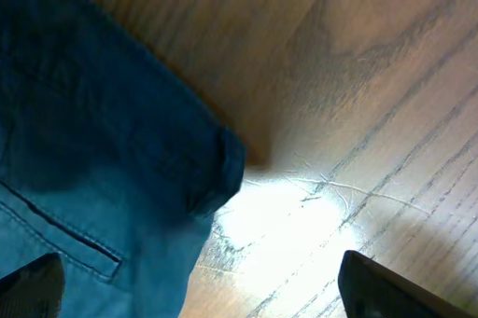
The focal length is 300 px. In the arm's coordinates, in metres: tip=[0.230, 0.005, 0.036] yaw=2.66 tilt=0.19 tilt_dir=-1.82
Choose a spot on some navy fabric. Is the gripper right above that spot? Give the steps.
Navy fabric: at (74, 159)
Going straight down, the gripper lands at: (204, 215)
Offset right in the picture ~ -0.060 m
Offset up in the picture ~ 0.026 m
Picture right, in the arm's axes = (cos(yaw), sin(yaw)) = (cos(2.66), sin(2.66)) = (-0.886, 0.463)
Picture up, in the arm's axes = (-sin(yaw), cos(yaw)) = (-0.463, -0.886)
Move = offset right * picture right + offset up * picture up = -0.060 * (-0.886, 0.463) + 0.026 * (-0.463, -0.886) = (0.041, -0.051) m
Target = tip + move = (0.230, 0.005) + (0.041, -0.051) = (0.271, -0.046) m
Distance to move = sqrt(0.041**2 + (-0.051)**2) = 0.065 m
Lined up (within 0.02 m)? 0.065 >= 0.02, so no
